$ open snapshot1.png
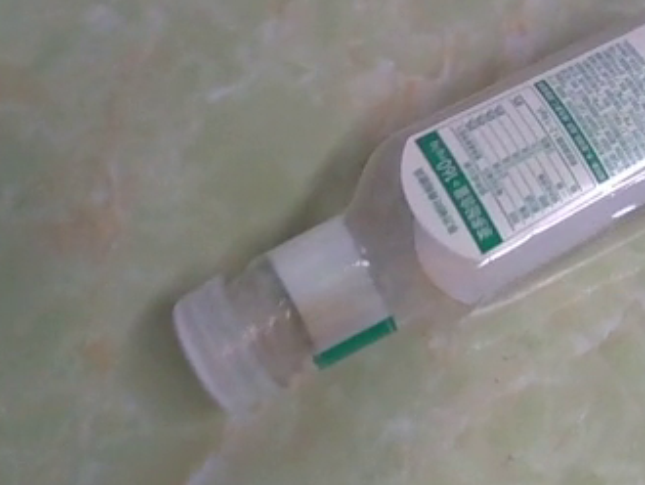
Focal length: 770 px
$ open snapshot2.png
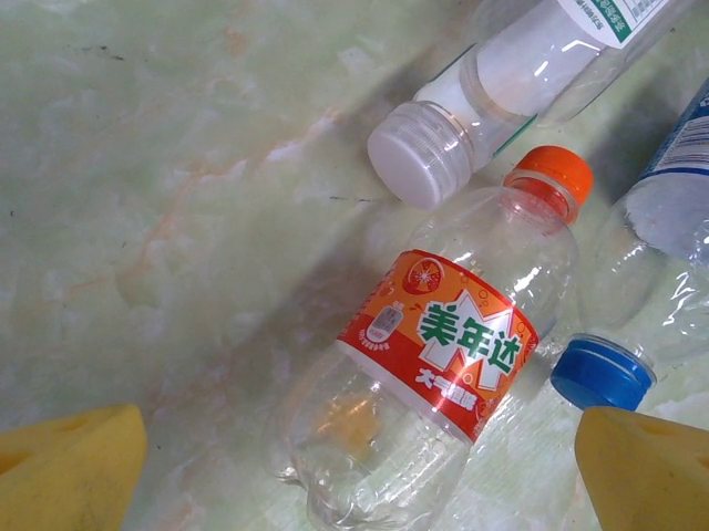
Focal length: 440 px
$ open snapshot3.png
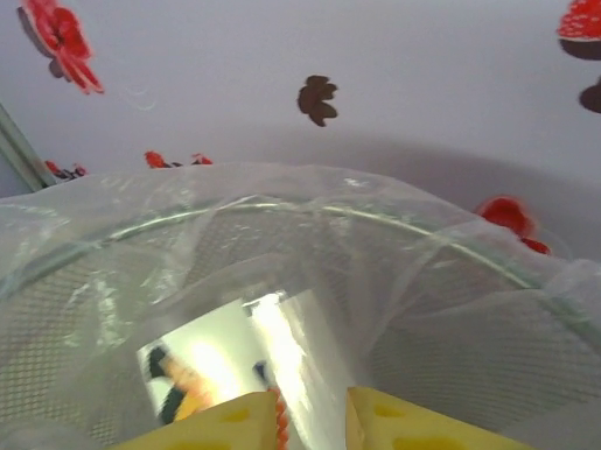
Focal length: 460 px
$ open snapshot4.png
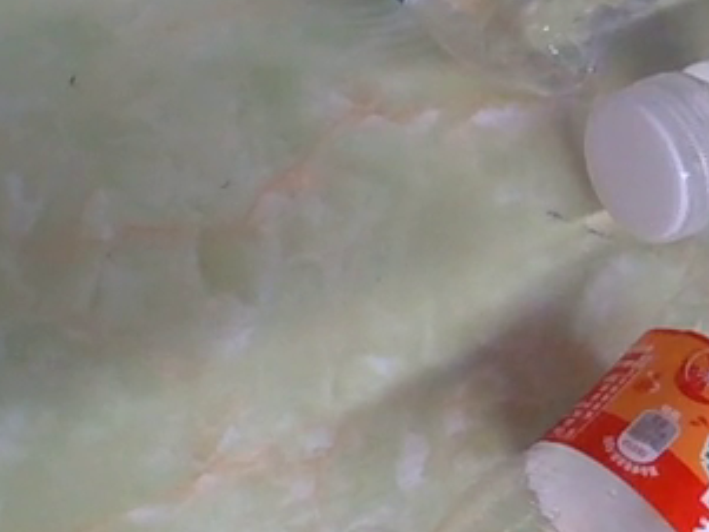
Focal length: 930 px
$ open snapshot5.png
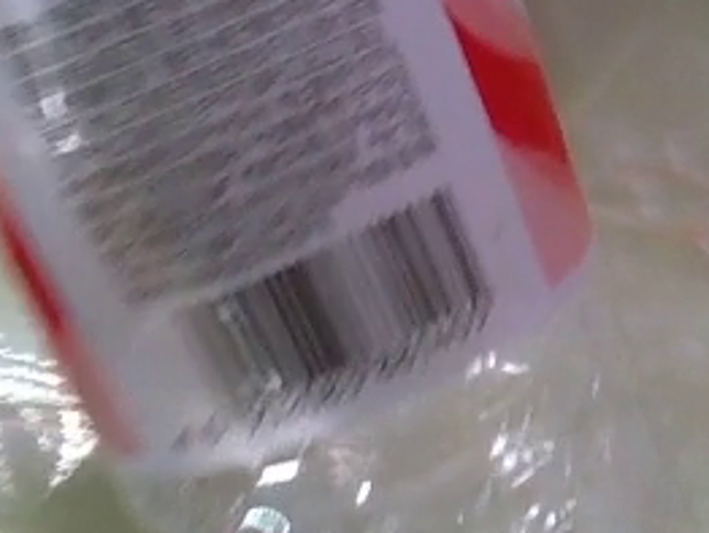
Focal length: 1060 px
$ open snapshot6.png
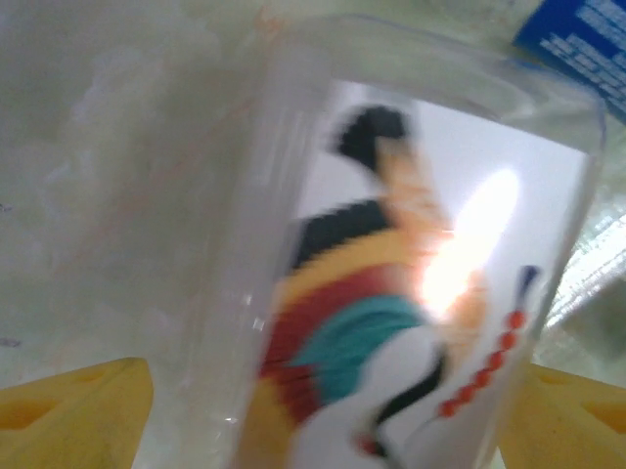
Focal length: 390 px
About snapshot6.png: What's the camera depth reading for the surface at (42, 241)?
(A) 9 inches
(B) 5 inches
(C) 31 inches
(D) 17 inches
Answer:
(B) 5 inches
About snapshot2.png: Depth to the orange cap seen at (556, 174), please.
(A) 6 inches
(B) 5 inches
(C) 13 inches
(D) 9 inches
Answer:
(A) 6 inches
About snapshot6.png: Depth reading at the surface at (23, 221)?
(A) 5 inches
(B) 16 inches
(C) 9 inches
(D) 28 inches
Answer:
(A) 5 inches
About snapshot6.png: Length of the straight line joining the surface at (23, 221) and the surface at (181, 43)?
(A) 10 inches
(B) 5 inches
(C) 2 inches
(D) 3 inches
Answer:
(D) 3 inches
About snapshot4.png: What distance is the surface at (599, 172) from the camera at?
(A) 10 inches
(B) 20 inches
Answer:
(A) 10 inches
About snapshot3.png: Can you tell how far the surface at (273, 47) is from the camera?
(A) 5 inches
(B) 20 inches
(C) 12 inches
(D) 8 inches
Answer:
(C) 12 inches
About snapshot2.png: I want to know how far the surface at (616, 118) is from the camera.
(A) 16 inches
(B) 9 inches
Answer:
(B) 9 inches
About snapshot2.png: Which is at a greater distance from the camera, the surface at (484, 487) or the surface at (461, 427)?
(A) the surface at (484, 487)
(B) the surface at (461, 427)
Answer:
(A) the surface at (484, 487)
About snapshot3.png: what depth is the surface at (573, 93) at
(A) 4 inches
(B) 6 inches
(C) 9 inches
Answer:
(C) 9 inches
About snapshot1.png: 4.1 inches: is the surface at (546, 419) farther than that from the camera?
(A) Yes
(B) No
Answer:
(A) Yes
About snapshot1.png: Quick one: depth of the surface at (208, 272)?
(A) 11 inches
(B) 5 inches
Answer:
(A) 11 inches
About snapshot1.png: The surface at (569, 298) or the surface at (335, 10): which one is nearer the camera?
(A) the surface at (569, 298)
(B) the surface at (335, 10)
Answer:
(A) the surface at (569, 298)
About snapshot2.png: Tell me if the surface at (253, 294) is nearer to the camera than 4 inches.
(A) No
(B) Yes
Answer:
(A) No
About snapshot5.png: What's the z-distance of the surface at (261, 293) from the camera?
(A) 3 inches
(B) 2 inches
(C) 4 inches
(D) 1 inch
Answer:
(C) 4 inches
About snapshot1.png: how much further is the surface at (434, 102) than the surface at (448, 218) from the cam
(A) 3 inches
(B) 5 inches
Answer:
(A) 3 inches
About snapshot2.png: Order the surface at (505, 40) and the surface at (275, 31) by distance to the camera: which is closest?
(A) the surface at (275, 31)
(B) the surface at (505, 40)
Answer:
(B) the surface at (505, 40)
